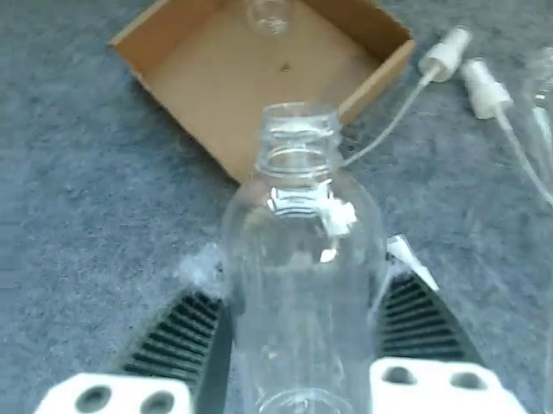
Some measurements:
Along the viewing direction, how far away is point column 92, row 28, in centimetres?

33.4

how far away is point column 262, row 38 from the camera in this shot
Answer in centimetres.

31.4

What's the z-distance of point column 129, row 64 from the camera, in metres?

0.297

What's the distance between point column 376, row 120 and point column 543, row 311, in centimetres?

16.8

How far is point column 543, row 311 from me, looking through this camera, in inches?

9.8

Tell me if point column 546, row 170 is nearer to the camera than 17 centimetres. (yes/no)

No

